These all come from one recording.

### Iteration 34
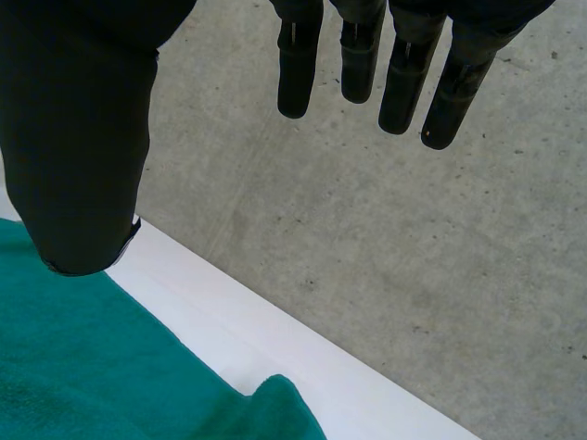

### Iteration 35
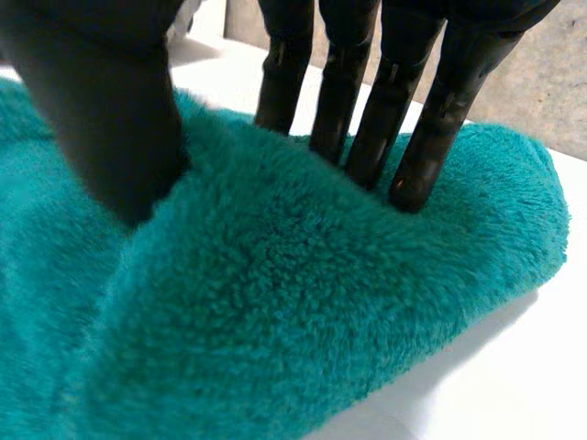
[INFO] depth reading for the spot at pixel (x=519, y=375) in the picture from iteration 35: 0.14 meters
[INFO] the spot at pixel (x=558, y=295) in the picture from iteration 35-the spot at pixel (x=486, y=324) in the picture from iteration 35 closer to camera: the spot at pixel (x=486, y=324) in the picture from iteration 35
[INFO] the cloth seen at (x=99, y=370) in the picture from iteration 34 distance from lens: 0.36 meters
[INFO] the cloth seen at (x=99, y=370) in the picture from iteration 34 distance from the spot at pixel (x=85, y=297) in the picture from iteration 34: 0.12 meters
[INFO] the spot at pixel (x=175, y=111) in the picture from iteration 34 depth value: 0.75 meters
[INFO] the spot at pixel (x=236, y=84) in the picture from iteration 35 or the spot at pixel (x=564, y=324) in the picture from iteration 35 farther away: the spot at pixel (x=236, y=84) in the picture from iteration 35
